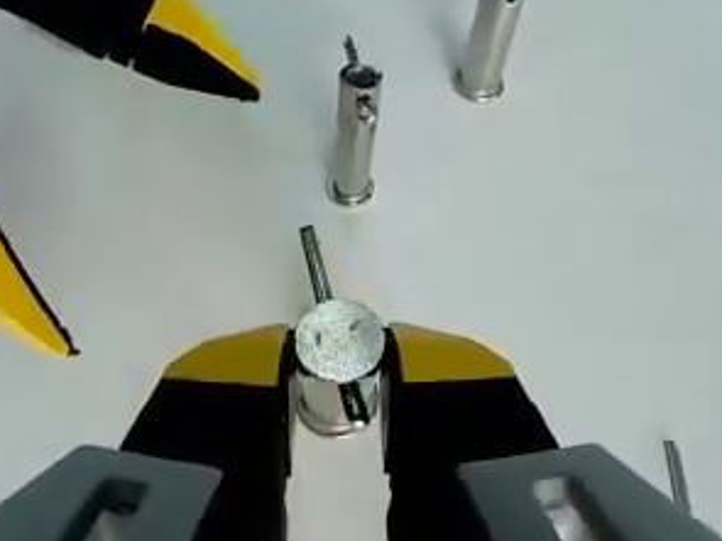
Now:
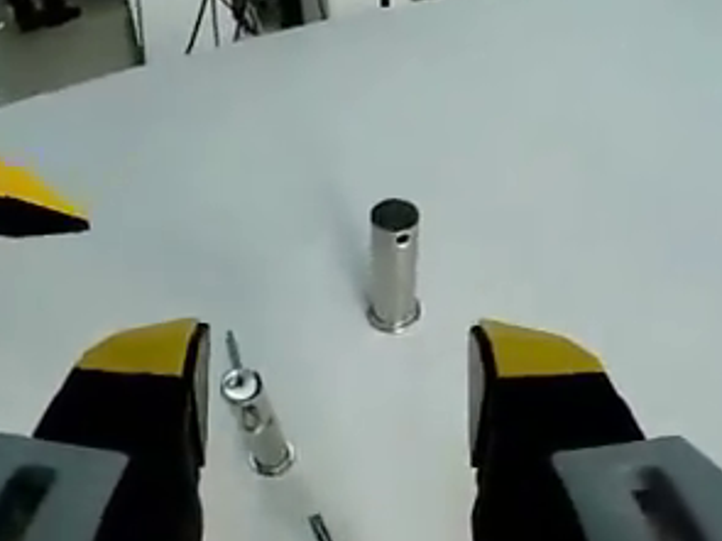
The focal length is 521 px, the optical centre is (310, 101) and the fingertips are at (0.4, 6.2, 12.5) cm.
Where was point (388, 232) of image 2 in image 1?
out of view
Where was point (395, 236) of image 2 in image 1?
out of view
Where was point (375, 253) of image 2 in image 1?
[478, 12]
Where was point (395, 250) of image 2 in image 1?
[500, 10]
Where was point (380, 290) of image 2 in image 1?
[471, 54]
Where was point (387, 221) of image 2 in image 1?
out of view
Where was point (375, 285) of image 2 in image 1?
[467, 49]
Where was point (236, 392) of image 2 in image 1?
[354, 79]
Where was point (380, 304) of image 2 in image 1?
[468, 69]
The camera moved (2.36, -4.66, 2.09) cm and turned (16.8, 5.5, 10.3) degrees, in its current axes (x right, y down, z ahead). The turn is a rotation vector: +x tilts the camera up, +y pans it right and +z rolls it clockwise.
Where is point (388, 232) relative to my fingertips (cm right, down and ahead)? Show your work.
Match in image 1: out of view, so can't triangulate
Depth by eye ≈ 19.5 cm
Right of the camera ≈ 3.0 cm
Down from the camera ≈ 5.1 cm
From the fingertips = (right, down, depth) - fingertips = (3.0, 5.1, 19.5) - (0.4, 6.2, 12.5) = (2.6, -1.1, 7.0) cm
Would the fingertips close on that exact spot? no
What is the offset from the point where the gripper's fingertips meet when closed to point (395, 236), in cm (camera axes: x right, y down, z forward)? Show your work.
Match in image 1: out of view, so can't triangulate
Depth by eye ≈ 19.5 cm
Right of the camera ≈ 3.3 cm
Down from the camera ≈ 5.2 cm
From the fingertips = (right, down, depth) - fingertips = (3.3, 5.2, 19.5) - (0.4, 6.2, 12.5) = (2.9, -1.0, 7.0) cm
Would the fingertips close on that exact spot? no
